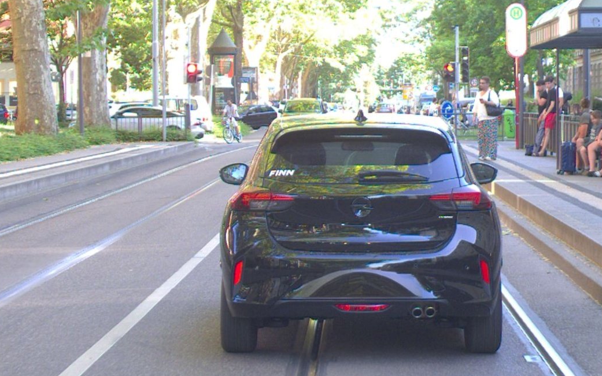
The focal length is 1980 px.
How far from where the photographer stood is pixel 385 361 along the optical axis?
11.8m

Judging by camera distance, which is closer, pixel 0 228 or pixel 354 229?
pixel 354 229

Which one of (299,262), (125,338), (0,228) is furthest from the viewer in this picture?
(0,228)

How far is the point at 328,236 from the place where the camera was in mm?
11217

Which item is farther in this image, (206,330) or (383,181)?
(206,330)

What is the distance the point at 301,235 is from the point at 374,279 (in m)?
0.51

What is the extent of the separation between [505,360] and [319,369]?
1.09 m

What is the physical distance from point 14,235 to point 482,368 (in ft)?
41.0

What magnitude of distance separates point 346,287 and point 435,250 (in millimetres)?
541

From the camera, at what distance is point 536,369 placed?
453 inches

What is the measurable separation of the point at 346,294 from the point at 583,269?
20.4 feet

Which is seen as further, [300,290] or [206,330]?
[206,330]

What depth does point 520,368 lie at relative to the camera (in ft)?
37.9

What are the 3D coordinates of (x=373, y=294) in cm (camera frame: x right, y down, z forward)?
(40, 59, 1106)

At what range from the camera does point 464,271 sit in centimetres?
1109

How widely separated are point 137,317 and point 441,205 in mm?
3486

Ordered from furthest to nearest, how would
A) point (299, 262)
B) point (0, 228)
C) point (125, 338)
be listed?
1. point (0, 228)
2. point (125, 338)
3. point (299, 262)

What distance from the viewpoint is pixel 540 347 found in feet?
40.7

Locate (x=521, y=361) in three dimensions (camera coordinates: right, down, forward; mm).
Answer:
(1306, 1022, 11751)

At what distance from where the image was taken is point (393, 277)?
11039 millimetres

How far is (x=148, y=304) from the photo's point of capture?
48.8ft

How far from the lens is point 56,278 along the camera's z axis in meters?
17.6

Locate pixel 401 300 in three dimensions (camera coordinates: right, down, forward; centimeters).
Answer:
(56, 62, 1105)
